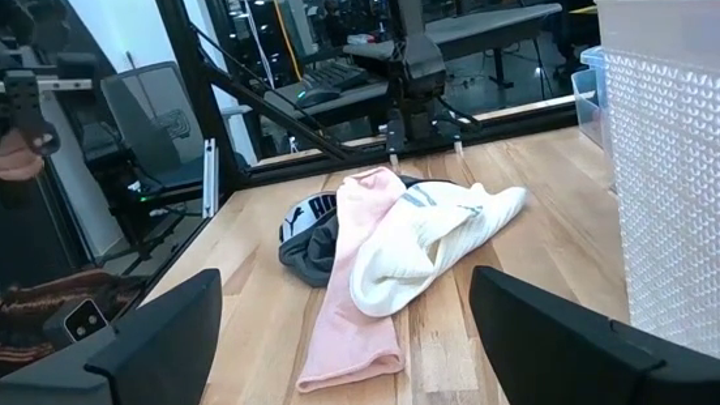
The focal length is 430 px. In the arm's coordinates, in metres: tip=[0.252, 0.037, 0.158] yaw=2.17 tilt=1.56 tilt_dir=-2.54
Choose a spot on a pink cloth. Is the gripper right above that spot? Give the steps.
Pink cloth: pixel (355, 354)
Going straight down, the gripper lands: below the image
Error right in the image: about -0.019 m
Error up in the image: about 0.171 m
Image right, in the arm's axes = (cos(yaw), sin(yaw)) = (cos(2.17), sin(2.17)) = (-0.564, 0.826)
Image up, in the arm's axes = (-sin(yaw), cos(yaw)) = (-0.826, -0.564)
Move = error right * image right + error up * image up = -0.019 * (-0.564, 0.826) + 0.171 * (-0.826, -0.564) = (-0.131, -0.112) m
Goal = tip + move = (0.252, 0.037) + (-0.131, -0.112) = (0.121, -0.075) m
Distance to move = sqrt((-0.131)^2 + (-0.112)^2) = 0.172 m
Lined up (within 0.02 m)? 0.172 >= 0.02, so no
